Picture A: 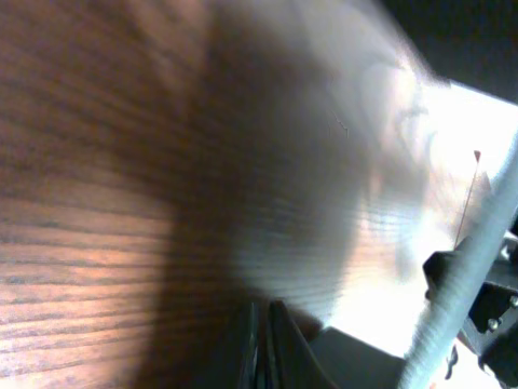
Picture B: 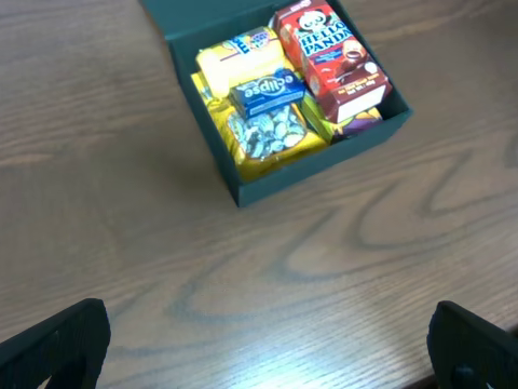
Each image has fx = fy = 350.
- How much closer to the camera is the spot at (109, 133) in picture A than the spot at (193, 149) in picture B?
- 12.2 inches
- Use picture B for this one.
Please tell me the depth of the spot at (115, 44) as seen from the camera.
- 17.9 inches
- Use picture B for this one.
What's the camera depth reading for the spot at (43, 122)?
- 16.5 inches
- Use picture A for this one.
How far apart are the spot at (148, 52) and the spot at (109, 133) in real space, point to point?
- 1.2 inches
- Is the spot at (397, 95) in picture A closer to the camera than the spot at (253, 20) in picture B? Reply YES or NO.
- YES
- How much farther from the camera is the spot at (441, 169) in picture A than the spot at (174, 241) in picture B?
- 5.4 inches
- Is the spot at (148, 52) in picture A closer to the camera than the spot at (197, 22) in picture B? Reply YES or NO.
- YES
